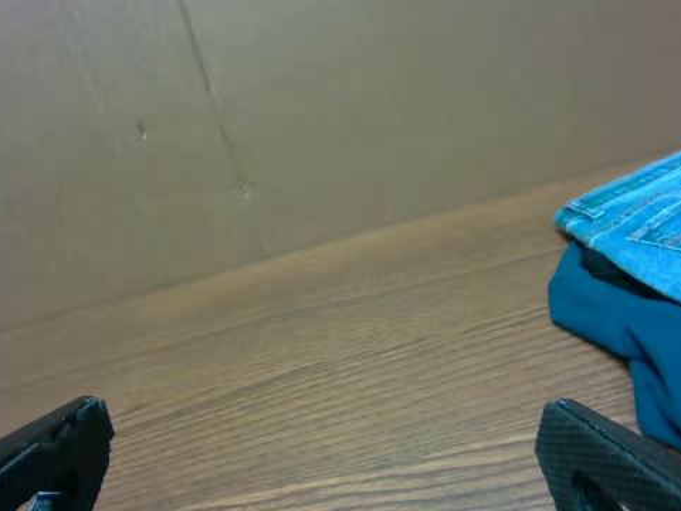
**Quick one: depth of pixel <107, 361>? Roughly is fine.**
20 inches

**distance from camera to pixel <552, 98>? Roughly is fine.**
23 inches

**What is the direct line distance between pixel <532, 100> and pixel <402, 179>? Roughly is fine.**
7 inches

